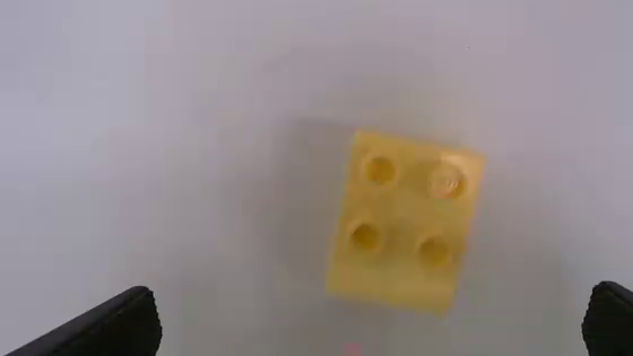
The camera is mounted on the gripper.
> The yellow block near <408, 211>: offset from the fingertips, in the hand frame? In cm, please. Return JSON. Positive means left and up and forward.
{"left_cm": -0.8, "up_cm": 1.3, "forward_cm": 1.8}
